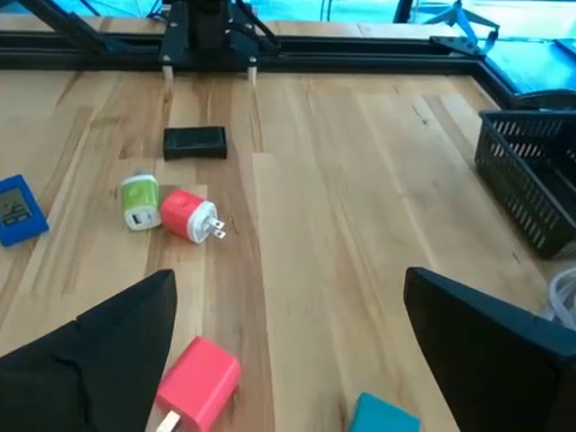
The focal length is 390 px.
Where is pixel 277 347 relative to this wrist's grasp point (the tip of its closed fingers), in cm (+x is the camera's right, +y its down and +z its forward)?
(-1.0, 6.7, 14.3)

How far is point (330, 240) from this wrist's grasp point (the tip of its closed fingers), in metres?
0.214

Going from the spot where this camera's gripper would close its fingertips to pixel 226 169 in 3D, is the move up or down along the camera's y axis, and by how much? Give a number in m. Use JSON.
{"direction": "up", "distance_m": 0.063}

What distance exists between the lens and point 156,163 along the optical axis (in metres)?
0.365

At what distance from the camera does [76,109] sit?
41.4 centimetres

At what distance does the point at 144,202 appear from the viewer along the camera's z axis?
0.291 metres

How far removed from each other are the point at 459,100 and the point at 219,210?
35.5 cm

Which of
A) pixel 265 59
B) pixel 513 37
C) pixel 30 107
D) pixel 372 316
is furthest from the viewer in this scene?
pixel 513 37

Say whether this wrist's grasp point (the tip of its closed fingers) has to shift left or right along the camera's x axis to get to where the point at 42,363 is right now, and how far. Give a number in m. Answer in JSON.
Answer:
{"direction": "left", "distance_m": 0.040}

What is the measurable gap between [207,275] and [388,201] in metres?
0.178

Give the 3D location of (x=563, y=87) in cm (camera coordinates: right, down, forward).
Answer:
(168.3, -79.2, 247.7)

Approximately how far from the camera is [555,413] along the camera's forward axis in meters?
0.063

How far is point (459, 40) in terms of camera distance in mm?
587

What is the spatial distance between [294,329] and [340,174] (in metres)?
0.171

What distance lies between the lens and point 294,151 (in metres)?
0.399

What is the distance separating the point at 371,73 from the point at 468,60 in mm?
139

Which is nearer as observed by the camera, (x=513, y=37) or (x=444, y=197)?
(x=444, y=197)

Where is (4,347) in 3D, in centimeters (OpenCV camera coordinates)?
(-17.9, 8.3, 23.1)

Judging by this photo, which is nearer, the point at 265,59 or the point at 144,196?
the point at 144,196

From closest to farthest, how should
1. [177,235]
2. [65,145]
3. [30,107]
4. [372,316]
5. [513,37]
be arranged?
[372,316], [177,235], [65,145], [30,107], [513,37]

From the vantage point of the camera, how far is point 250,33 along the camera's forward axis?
0.505 meters

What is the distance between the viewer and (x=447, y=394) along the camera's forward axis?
9.1cm

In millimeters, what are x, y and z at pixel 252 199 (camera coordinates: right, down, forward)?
(-32, -14, 345)

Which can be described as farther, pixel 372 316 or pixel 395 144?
pixel 395 144

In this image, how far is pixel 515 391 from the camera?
0.070 metres

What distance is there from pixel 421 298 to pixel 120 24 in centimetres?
62.4

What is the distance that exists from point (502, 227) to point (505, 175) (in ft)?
0.154
